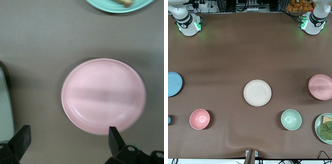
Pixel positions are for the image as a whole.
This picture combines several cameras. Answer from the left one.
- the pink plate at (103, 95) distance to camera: 33.4 centimetres
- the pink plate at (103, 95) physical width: 20.9 centimetres
